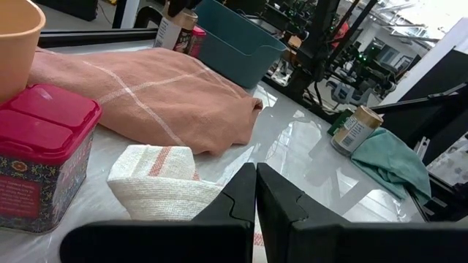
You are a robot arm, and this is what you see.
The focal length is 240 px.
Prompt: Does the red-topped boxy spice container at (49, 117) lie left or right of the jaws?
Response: I'd say left.

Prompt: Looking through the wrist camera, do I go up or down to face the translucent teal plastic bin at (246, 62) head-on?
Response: Direction: up.

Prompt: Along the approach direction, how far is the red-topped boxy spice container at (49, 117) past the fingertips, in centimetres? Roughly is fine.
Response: Looks like 4 centimetres.

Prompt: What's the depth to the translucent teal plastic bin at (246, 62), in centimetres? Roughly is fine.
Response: It's roughly 47 centimetres from the lens.

